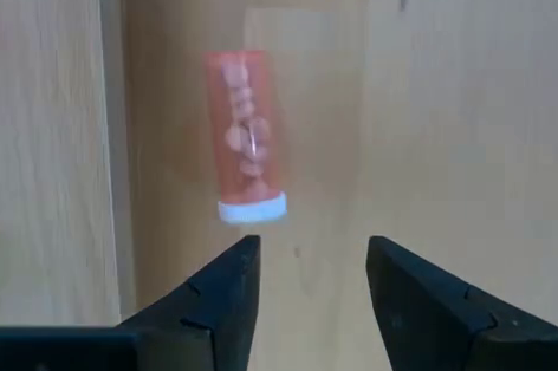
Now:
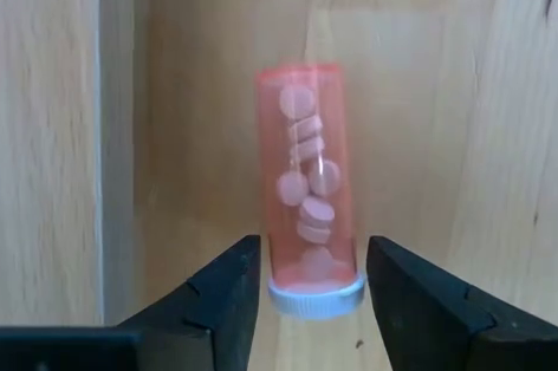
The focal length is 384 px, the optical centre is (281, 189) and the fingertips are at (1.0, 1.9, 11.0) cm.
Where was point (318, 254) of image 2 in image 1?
[256, 183]
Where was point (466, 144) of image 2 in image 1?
[356, 104]
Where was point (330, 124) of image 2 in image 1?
[259, 93]
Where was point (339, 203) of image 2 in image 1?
[270, 148]
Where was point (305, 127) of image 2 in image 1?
[242, 94]
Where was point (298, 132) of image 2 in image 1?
[237, 98]
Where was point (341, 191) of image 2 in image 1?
[270, 140]
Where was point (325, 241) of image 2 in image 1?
[260, 174]
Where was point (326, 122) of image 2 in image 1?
[257, 91]
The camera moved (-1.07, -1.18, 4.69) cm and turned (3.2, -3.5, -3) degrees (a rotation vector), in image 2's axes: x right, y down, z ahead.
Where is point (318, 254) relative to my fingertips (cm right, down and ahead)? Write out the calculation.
Same point in image 1: (256, 183)
Lens distortion: small
Without the rotation = (256, 183) rotated by (-3.2, 3.5, 3) degrees = (279, 204)
Disparity in y = 204 − 254 = -50 px
Pixels from centre = 204 − 189 = 15 px
Depth = (focal length × move down − pixels from centre × move ahead) / disparity = (384 × (-1.18) − 15 × 4.69) / (-50) = (-453.12 − 70.35) / (-50) = -523.47 / (-50) = 10.5 cm
Right of the camera = (x − centre x) × depth / focal length = (318 − 281) × 10.5 / 384 = 1.0 cm
Down from the camera = (y − centre y) × depth / focal length = (254 − 189) × 10.5 / 384 = 1.8 cm
Offset = (right, down, depth) − fingertips = (1.0, 1.8, 10.5) − (1.0, 1.9, 11.0) = (0.0, -0.1, -0.5) cm
Between the fingers? yes
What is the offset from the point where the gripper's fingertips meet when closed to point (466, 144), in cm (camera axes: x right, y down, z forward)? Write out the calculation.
Same point in image 1: (356, 104)
Lens distortion: small
Without the rotation = (356, 104) rotated by (-3.2, 3.5, 3) degrees = (384, 130)
Disparity in x = 384 − 466 = -82 px
Pixels from centre = 384 − 281 = 103 px
Depth = (focal length × move right − pixels from centre × move ahead) / disparity = (384 × (-1.07) − 103 × 4.69) / (-82) = (-410.88 − 483.07) / (-82) = -893.95 / (-82) = 10.9 cm
Right of the camera = (x − centre x) × depth / focal length = (466 − 281) × 10.9 / 384 = 5.3 cm
Down from the camera = (y − centre y) × depth / focal length = (144 − 189) × 10.9 / 384 = -1.3 cm
Offset = (right, down, depth) − fingertips = (5.3, -1.3, 10.9) − (1.0, 1.9, 11.0) = (4.3, -3.2, -0.1) cm
Between the fingers? no
